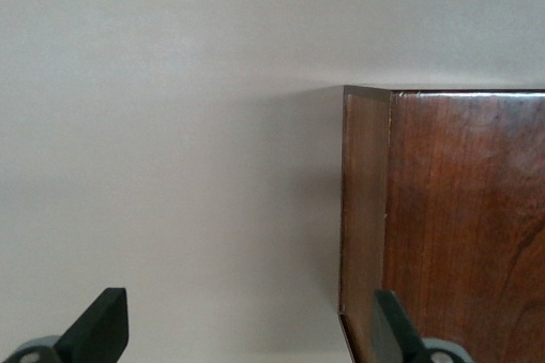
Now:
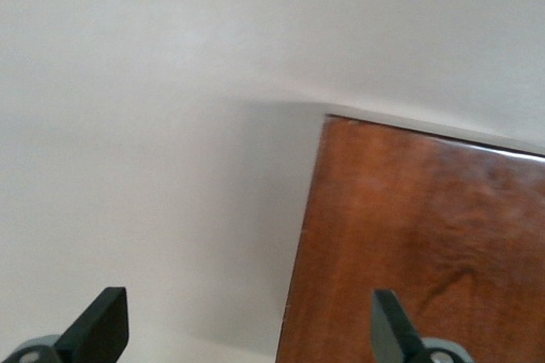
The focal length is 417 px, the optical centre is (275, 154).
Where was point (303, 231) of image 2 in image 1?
[385, 216]
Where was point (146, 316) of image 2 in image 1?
[194, 345]
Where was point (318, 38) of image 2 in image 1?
[322, 20]
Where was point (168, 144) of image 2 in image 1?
[185, 160]
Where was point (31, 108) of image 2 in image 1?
[21, 153]
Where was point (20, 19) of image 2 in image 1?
out of view
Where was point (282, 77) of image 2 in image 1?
[292, 67]
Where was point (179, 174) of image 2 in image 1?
[202, 189]
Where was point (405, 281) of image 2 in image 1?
[493, 241]
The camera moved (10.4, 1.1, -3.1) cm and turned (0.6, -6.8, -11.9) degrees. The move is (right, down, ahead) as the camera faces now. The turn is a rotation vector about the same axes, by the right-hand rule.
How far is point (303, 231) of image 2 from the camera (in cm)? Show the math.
Match in image 1: (385, 216)
Lens distortion: small
Corrected for the turn = (385, 216) rotated by (-0.6, 6.8, 11.9) degrees = (423, 250)
Parallax in x = 423 - 303 = 120 px
Pixels from centre = 423 - 275 = 148 px
Depth = (focal length * move right - pixels from centre * move ahead) / parallax = (417 * 10.4 - 148 * (-3.1)) / 120 = (4336.8 - (-458.8)) / 120 = 4795.6 / 120 = 40.0 cm
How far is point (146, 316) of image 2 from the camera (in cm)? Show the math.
Match in image 1: (194, 345)
Lens distortion: small
Corrected for the turn = (194, 345) rotated by (-0.6, 6.8, 11.9) degrees = (207, 331)
Parallax in x = 207 - 146 = 61 px
Pixels from centre = 207 - 275 = -68 px
Depth = (focal length * move right - pixels from centre * move ahead) / parallax = (417 * 10.4 - (-68) * (-3.1)) / 61 = (4336.8 - 210.8) / 61 = 4126 / 61 = 67.6 cm
